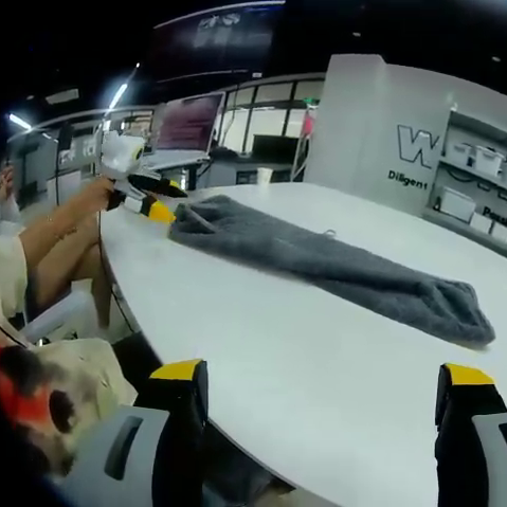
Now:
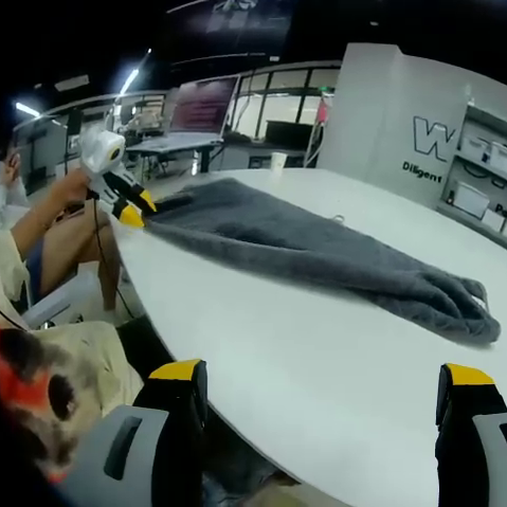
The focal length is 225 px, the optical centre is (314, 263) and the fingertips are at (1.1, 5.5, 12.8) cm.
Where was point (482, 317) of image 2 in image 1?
[477, 319]
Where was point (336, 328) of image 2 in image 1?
[334, 336]
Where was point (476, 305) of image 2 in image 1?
[471, 307]
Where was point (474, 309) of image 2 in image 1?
[469, 312]
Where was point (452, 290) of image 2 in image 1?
[447, 294]
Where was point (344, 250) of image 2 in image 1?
[342, 258]
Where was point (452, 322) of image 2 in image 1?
[449, 325]
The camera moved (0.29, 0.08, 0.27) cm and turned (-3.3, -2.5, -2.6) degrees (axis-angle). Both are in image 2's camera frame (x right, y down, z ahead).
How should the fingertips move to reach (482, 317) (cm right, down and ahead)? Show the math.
Same point in image 1: (477, 319)
Lens distortion: too large to triangulate
Depth by eye ≈ 24.5 cm
Right of the camera ≈ 23.5 cm
Down from the camera ≈ 7.5 cm
From the fingertips = (right, down, depth) - fingertips = (23.5, 7.5, 24.5) - (1.1, 5.5, 12.8) = (22.4, 2.0, 11.7) cm
Between the fingers? no
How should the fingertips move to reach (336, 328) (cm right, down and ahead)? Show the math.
Same point in image 1: (334, 336)
Lens distortion: small
Without the rotation = (334, 336) rotated by (3.3, 2.5, 2.6) degrees = (341, 323)
Disparity in x = 341 - 336 = 5 px, too small to triangulate
Depth by eye ≈ 22.5 cm
Right of the camera ≈ 2.2 cm
Down from the camera ≈ 6.7 cm
From the fingertips = (right, down, depth) - fingertips = (2.2, 6.7, 22.5) - (1.1, 5.5, 12.8) = (1.1, 1.2, 9.7) cm
Between the fingers? no
